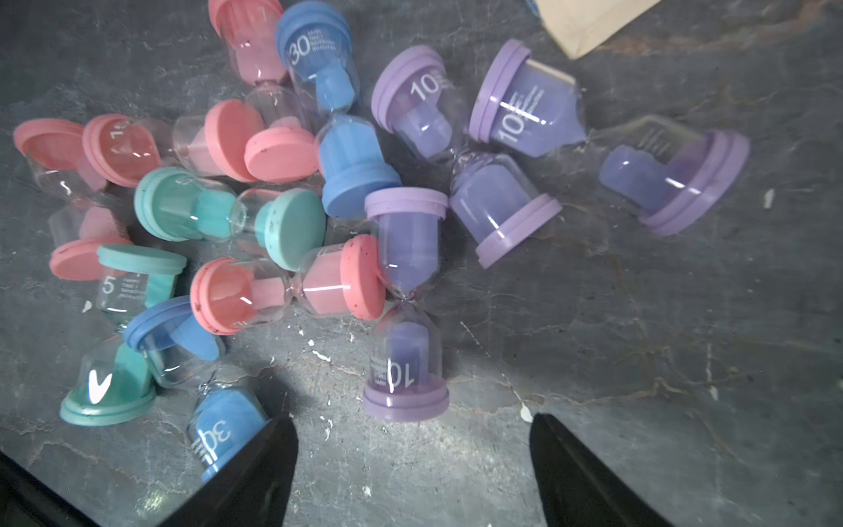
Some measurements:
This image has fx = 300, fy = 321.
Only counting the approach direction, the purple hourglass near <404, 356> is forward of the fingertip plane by 43 millimeters.
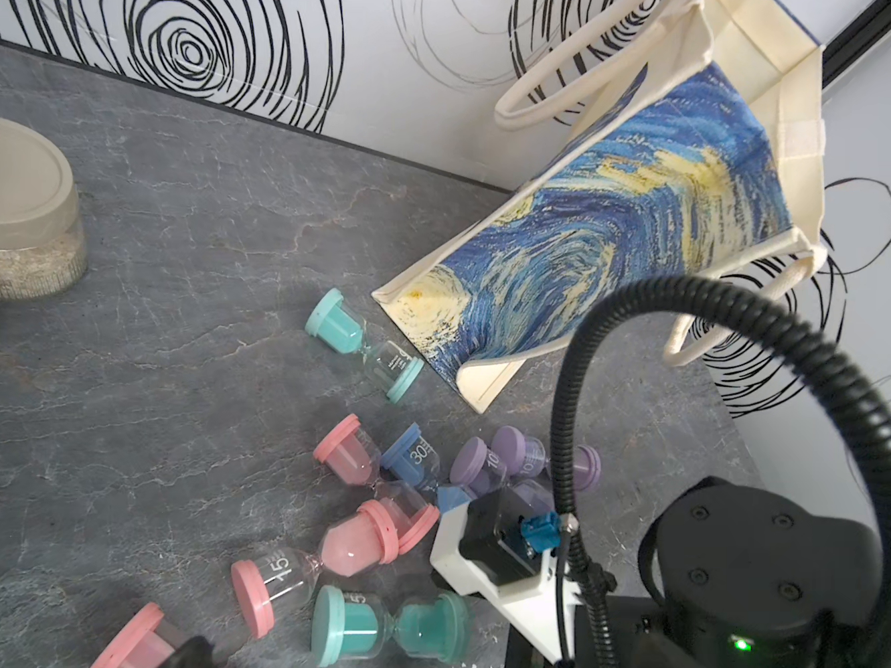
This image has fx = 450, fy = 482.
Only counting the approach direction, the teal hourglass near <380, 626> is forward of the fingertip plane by 137 millimeters.
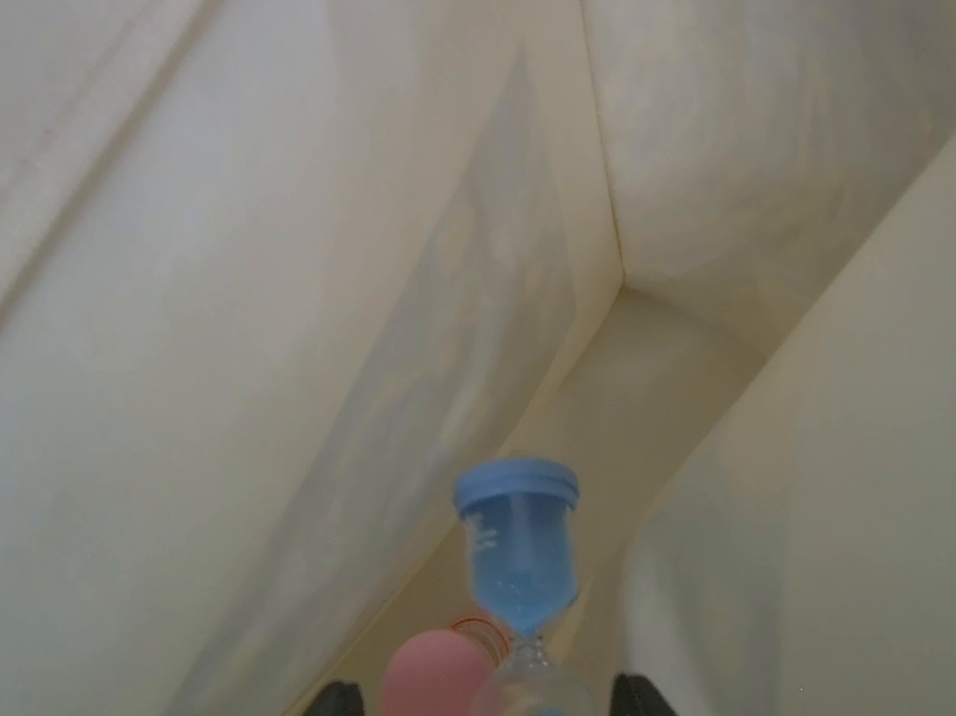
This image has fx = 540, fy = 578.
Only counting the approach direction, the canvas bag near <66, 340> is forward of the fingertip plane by 27 millimeters.
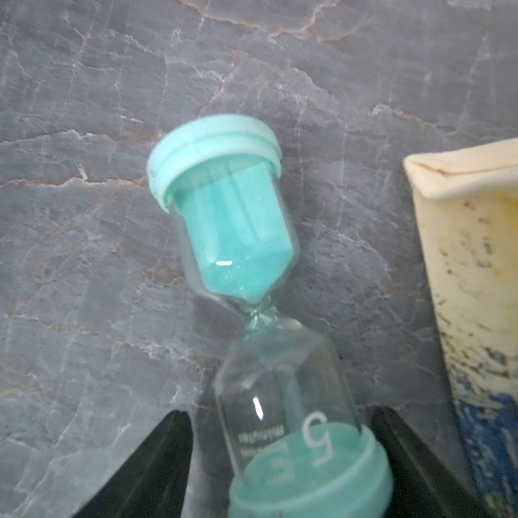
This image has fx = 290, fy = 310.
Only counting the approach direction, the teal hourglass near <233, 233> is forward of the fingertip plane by 18 millimeters.
